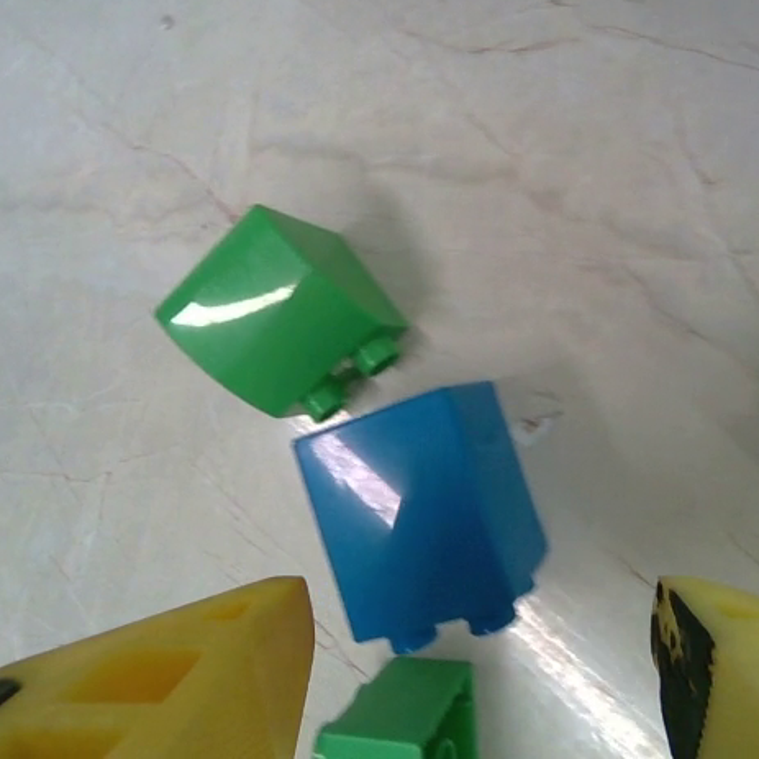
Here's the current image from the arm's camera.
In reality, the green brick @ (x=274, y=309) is 4.2 centimetres wide.
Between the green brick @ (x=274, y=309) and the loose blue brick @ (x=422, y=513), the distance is 4.8 centimetres.
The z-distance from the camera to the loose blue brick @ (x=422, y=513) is 11.0 centimetres.
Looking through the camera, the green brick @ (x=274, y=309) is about 12.3 centimetres away.
